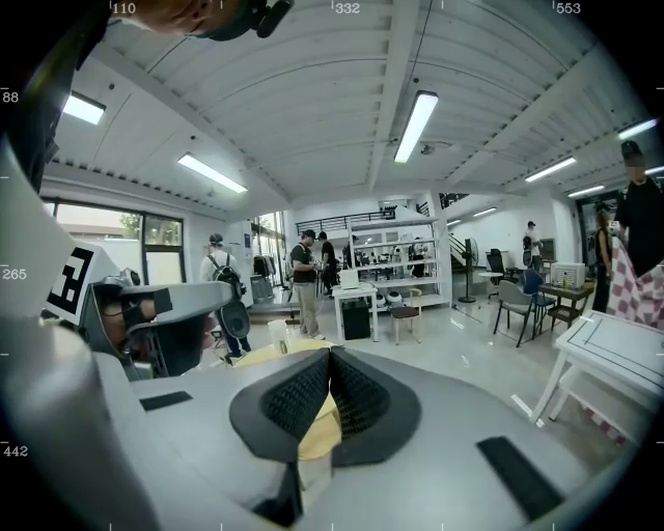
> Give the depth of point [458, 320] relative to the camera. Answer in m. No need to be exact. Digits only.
2.1
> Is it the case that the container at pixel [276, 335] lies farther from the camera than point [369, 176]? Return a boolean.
false
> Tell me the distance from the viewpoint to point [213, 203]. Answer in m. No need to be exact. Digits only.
2.9
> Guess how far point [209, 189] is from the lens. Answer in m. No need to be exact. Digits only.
2.3
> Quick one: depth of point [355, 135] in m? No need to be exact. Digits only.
1.8
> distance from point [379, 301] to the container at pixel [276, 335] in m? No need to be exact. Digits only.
2.6
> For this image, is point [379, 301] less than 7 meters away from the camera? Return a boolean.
true
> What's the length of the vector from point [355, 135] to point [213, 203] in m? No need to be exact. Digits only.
3.3
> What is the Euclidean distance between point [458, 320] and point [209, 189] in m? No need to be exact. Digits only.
5.1
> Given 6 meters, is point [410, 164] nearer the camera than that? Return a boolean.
true
